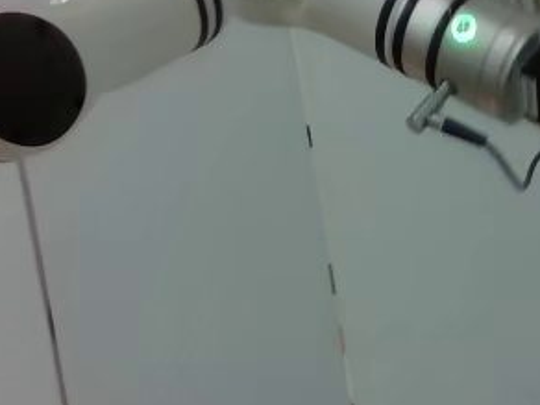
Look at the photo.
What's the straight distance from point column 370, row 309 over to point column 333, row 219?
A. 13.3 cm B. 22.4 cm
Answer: A. 13.3 cm
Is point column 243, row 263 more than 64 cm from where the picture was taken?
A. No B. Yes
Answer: B. Yes
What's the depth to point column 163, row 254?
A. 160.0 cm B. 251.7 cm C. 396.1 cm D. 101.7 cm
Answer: A. 160.0 cm
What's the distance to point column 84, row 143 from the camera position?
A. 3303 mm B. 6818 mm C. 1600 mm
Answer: C. 1600 mm
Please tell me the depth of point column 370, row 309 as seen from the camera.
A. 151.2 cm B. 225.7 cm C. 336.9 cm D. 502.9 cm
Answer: A. 151.2 cm
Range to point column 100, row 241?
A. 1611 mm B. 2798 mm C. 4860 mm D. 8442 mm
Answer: A. 1611 mm
